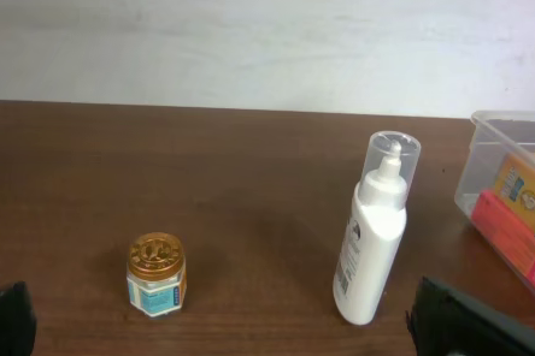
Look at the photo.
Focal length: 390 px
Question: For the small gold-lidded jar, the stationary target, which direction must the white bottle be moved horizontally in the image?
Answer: left

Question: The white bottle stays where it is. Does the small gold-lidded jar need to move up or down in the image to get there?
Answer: up

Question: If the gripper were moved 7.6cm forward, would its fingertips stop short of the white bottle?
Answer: yes

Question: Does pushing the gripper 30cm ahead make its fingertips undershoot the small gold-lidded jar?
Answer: no

